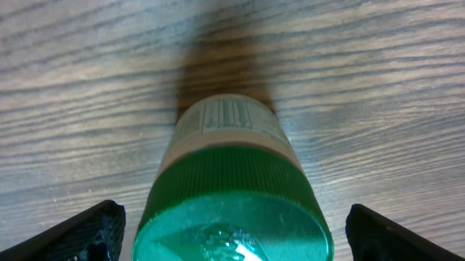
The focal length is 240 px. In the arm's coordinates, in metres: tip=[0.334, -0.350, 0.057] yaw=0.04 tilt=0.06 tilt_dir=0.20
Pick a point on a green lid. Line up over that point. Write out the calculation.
Green lid: at (233, 210)
Where the gripper would land: (226, 141)
Error right in the image ~ 0.000 m
Error up in the image ~ 0.023 m (measured parallel to the ground, though from here the point appears below the landing spot)
Image right, in the arm's axes = (cos(yaw), sin(yaw)) = (cos(0.04), sin(0.04)) = (0.999, 0.040)
Image up, in the arm's axes = (-sin(yaw), cos(yaw)) = (-0.040, 0.999)
Move = error right * image right + error up * image up = 0.000 * (0.999, 0.040) + 0.023 * (-0.040, 0.999) = (-0.001, 0.023) m
New position = tip + move = (0.334, -0.350) + (-0.001, 0.023) = (0.333, -0.327) m
Distance to move = sqrt((-0.001)**2 + 0.023**2) = 0.023 m
Already lined up (within 0.02 m)? 0.023 >= 0.02, so no
